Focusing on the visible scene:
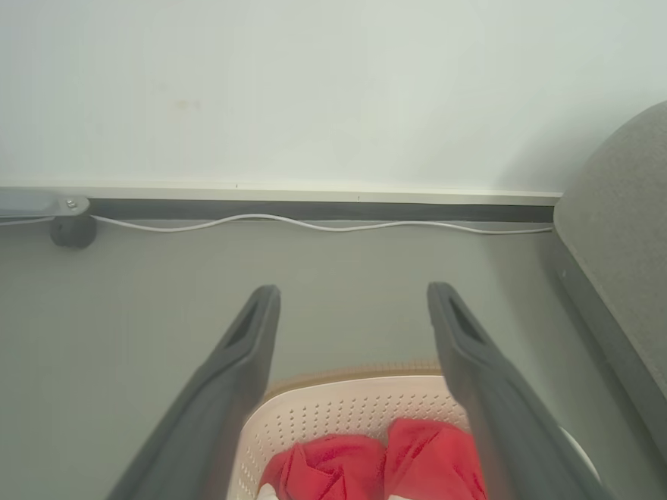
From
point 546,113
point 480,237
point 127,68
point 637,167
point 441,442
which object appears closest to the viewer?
point 441,442

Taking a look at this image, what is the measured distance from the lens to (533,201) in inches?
28.48

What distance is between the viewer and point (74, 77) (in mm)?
509

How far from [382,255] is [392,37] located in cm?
34.0

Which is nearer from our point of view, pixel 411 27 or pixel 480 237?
pixel 411 27

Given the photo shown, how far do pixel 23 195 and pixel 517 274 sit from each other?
0.835m

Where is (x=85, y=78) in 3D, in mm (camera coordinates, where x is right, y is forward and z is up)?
(-327, 511, 227)

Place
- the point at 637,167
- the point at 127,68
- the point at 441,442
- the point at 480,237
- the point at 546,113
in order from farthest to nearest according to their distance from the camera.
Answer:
the point at 480,237
the point at 546,113
the point at 127,68
the point at 637,167
the point at 441,442

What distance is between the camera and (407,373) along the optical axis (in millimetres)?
344

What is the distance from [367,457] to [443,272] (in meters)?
0.363

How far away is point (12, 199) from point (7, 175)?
0.174ft

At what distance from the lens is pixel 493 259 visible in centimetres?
68.3

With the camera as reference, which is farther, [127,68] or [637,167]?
[127,68]

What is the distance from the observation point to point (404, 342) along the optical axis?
1.796ft

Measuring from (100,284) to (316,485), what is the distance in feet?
1.471

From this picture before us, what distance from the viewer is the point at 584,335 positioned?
57.0 centimetres

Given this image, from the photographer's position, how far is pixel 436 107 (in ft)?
1.878

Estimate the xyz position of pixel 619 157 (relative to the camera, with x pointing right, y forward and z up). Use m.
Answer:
(0.381, 0.460, 0.125)

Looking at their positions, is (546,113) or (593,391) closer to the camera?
(593,391)

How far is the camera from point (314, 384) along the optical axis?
33.2 cm

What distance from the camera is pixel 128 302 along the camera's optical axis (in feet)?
1.862

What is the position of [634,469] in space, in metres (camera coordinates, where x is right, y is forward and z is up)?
(0.398, 0.431, -0.290)

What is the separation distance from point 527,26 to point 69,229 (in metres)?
0.739
